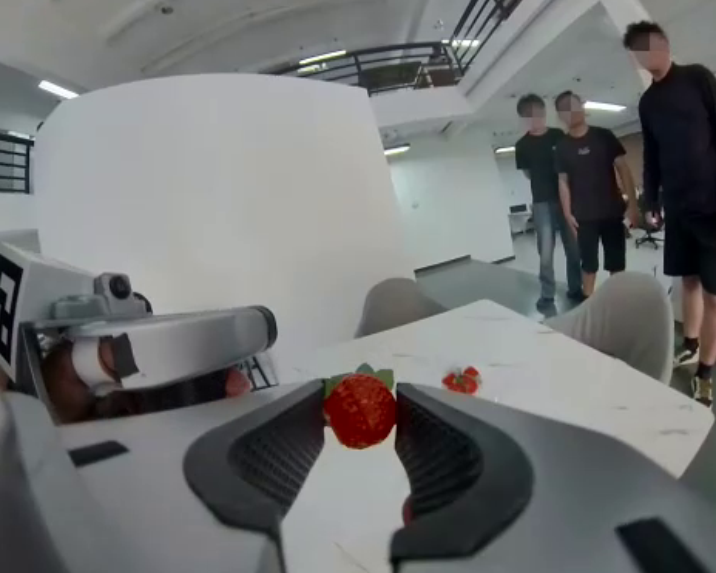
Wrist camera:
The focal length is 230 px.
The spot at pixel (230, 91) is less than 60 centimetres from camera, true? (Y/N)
N.
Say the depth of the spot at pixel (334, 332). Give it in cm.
About 162.7 centimetres.
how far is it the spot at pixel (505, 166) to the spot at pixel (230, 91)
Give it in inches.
About 277.4 inches.
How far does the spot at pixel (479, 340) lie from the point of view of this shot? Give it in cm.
About 55.7 centimetres.
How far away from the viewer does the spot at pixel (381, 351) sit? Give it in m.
About 0.654 metres.
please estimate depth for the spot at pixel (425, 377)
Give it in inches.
About 19.4 inches.
